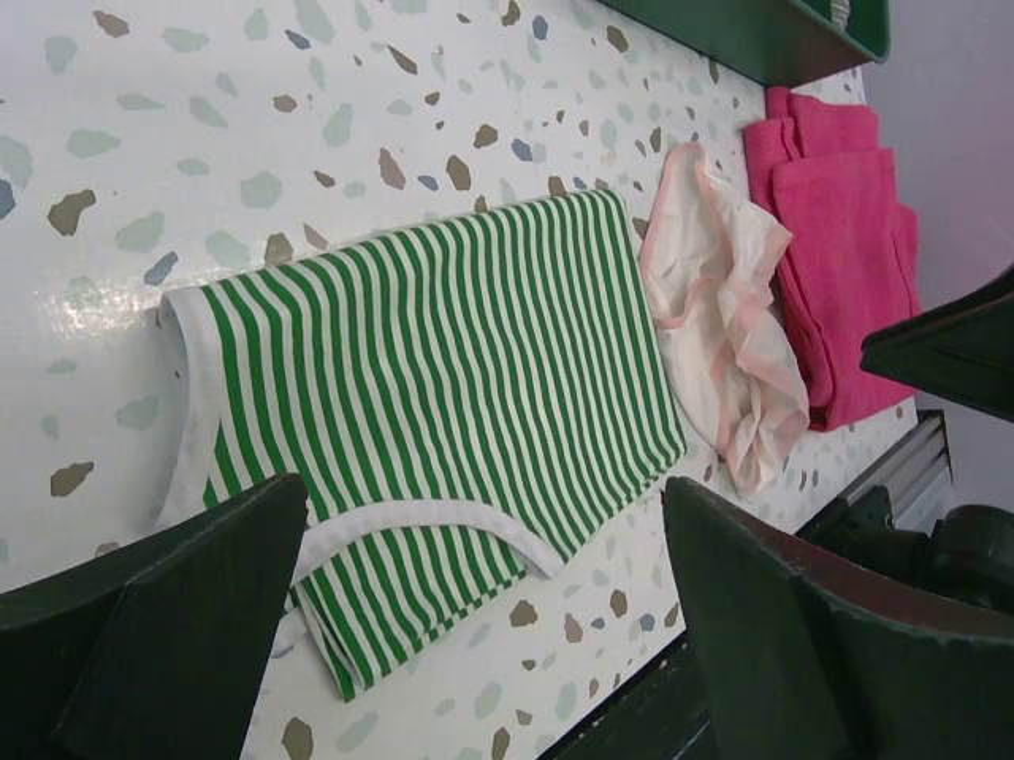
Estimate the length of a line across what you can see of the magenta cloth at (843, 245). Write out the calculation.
True size: about 29.1 cm
Endpoints: (806, 96), (884, 407)
Size in the image = sqrt((884 - 806)^2 + (407 - 96)^2) = 321 px
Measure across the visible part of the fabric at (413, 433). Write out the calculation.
True size: about 18.8 cm
Endpoints: (361, 242), (463, 614)
Size in the image = sqrt((463 - 361)^2 + (614 - 242)^2) = 386 px
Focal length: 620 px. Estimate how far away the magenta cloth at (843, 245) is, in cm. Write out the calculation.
Depth = focal length * true size / size in the image = 620 * 29.1 / 321 = 56.2 cm
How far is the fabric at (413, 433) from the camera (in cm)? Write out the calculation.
Depth = focal length * true size / size in the image = 620 * 18.8 / 386 = 30.2 cm
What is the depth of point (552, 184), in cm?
37.0
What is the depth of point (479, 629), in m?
0.323
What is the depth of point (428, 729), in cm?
30.2
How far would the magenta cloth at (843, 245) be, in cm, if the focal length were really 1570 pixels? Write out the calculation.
Depth = focal length * true size / size in the image = 1570 * 29.1 / 321 = 142.3 cm
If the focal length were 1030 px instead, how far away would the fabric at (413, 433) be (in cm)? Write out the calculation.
Depth = focal length * true size / size in the image = 1030 * 18.8 / 386 = 50.2 cm
